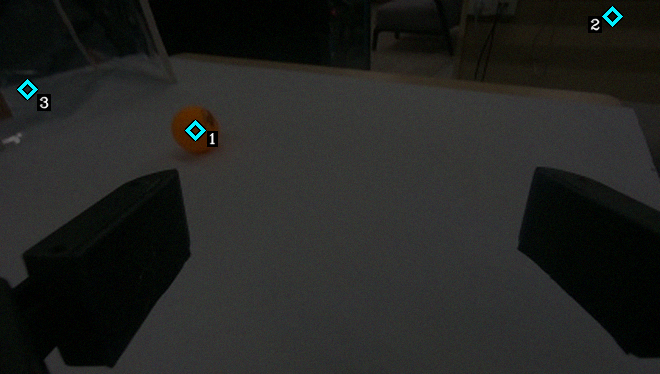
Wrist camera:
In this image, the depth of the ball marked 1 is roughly 28.5 cm.
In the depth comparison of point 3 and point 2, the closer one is point 3.
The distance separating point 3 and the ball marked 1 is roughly 43.6 cm.
